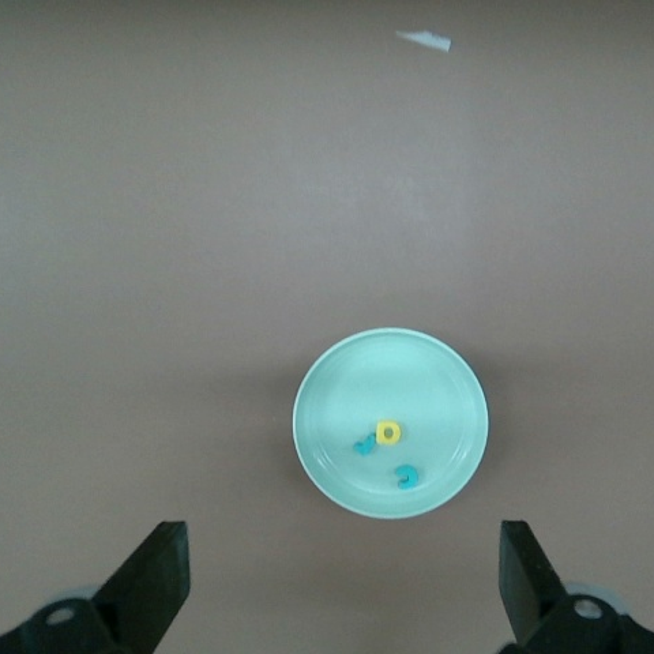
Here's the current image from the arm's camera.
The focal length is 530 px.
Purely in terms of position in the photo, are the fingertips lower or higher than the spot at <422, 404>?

lower

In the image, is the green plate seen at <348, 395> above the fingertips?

yes

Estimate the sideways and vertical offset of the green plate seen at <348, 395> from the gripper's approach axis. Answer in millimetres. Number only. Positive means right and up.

[-22, -37]

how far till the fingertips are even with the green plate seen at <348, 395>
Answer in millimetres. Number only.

385

